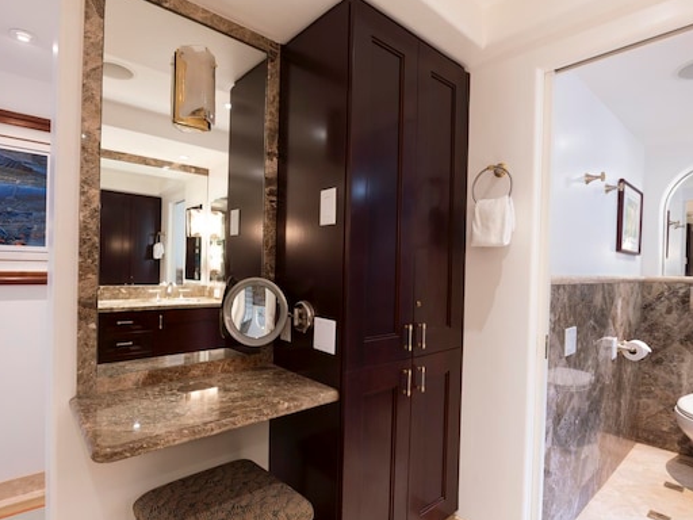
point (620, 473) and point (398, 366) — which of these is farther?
point (620, 473)

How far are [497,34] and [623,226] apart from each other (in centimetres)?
174

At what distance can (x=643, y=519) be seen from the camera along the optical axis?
201 cm

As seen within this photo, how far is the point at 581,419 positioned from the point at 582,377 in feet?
0.74

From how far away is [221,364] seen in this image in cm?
158

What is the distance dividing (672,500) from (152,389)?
295 centimetres

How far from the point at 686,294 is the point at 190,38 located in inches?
142

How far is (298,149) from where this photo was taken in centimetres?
160

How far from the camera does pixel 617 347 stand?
2422 mm

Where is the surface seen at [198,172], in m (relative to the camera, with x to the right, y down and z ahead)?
(-0.64, -0.37, 1.64)

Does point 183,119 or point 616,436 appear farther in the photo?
point 616,436

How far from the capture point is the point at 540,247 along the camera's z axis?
166cm

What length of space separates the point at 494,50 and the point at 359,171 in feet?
3.10

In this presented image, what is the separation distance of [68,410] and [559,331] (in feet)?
6.60

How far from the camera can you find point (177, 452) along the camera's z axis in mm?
1471

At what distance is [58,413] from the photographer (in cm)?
121

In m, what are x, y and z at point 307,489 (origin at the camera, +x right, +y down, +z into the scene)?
(-0.15, 0.91, 1.47)

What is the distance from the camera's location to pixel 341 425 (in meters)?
1.35

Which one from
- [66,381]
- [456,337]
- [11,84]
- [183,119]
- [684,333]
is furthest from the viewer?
[684,333]

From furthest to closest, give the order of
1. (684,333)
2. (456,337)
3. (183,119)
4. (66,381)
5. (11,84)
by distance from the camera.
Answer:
(684,333)
(11,84)
(456,337)
(183,119)
(66,381)

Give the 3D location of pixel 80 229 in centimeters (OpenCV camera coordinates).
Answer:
(-88, -10, 127)

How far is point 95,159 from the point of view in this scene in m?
1.30

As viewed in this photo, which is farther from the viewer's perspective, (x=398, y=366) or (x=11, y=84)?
(x=11, y=84)
